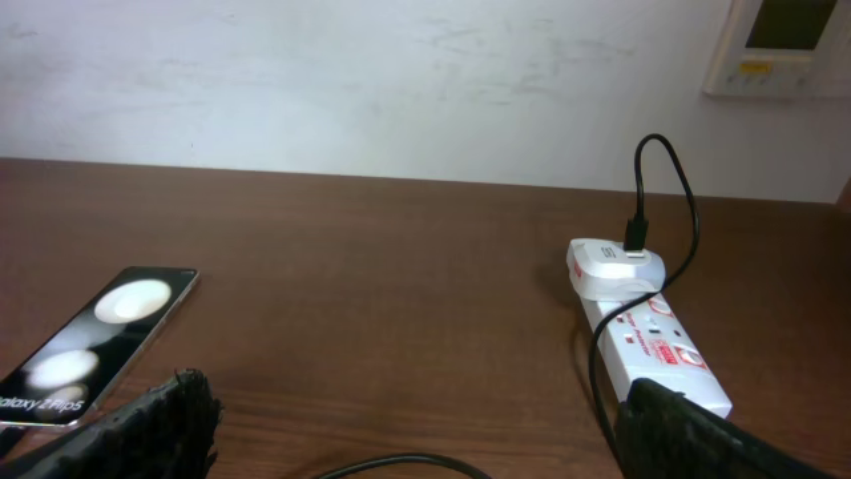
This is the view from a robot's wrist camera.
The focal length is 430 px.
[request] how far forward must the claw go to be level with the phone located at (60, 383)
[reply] 14.7cm
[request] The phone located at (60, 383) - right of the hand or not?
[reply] no
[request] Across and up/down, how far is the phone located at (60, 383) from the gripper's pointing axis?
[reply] 24.3cm left, 13.7cm down
